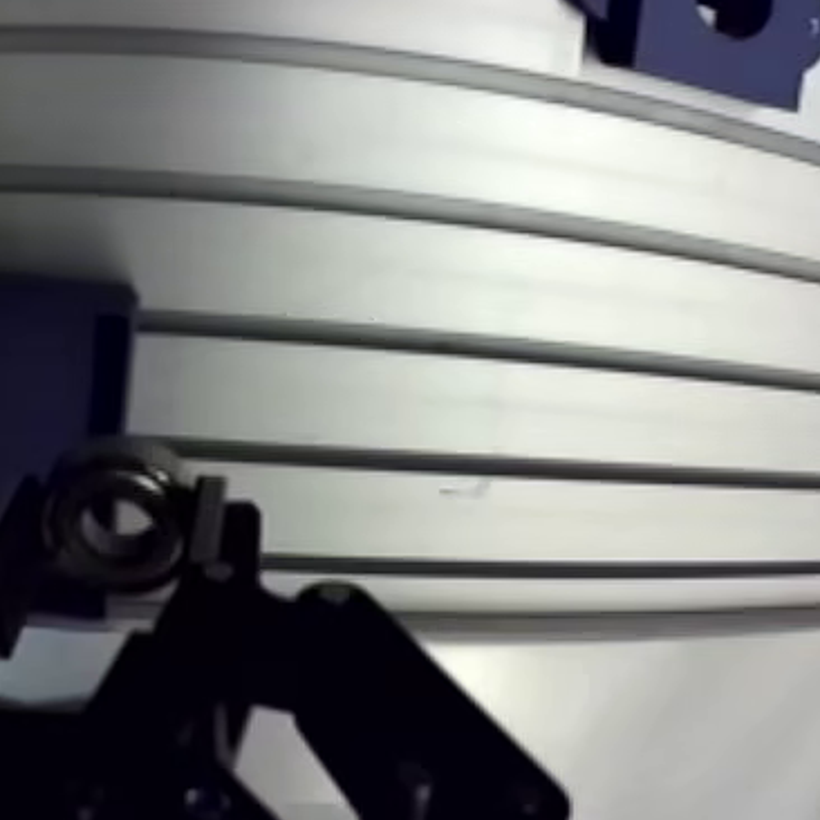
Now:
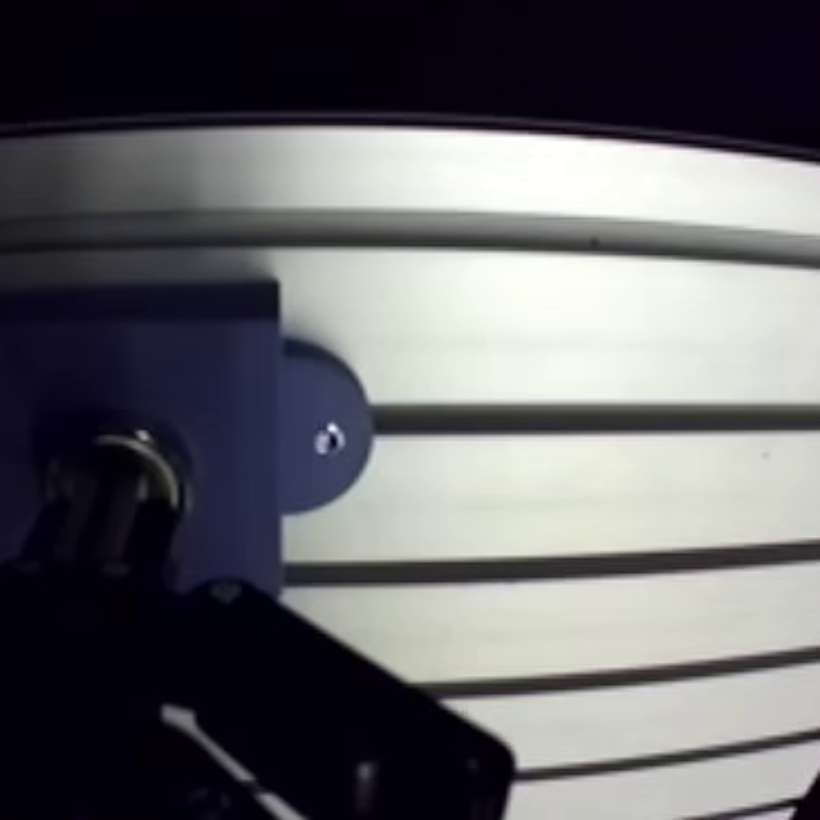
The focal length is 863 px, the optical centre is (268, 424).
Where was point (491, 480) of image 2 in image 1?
out of view
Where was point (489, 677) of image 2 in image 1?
out of view
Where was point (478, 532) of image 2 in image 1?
out of view
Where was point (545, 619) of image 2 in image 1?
out of view
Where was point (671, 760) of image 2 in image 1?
out of view
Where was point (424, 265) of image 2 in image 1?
out of view
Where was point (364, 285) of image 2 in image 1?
out of view
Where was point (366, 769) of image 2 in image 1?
on the gripper
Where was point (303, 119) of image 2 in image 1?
out of view
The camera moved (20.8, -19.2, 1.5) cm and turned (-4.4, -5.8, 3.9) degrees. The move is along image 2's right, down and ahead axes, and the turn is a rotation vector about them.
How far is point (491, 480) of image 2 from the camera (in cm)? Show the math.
In image 1: out of view, so can't triangulate
Depth: about 22.6 cm
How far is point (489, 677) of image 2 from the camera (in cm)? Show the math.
In image 1: out of view, so can't triangulate
Depth: about 27.0 cm
